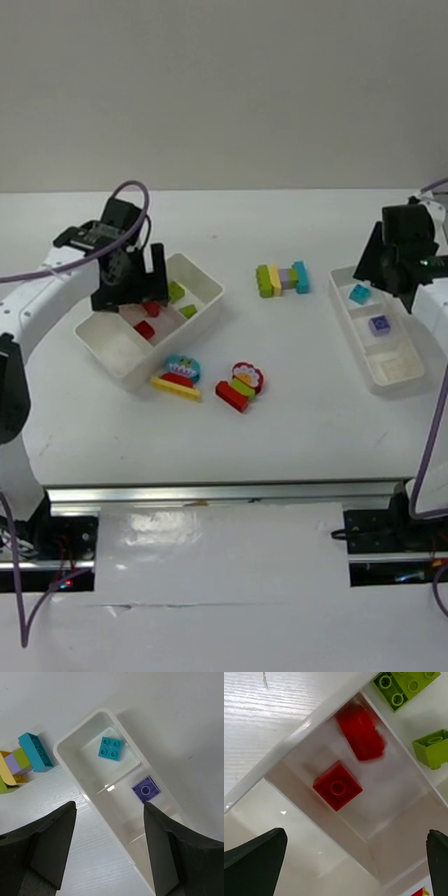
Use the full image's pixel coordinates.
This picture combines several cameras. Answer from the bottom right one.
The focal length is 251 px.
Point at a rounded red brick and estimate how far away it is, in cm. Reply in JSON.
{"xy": [361, 729], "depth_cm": 19.4}
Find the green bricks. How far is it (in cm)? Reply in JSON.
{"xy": [438, 748], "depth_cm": 20.8}
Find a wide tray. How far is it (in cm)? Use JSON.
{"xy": [273, 762], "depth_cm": 14.0}
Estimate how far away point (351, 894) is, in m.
0.23
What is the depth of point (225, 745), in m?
0.22
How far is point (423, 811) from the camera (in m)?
0.25
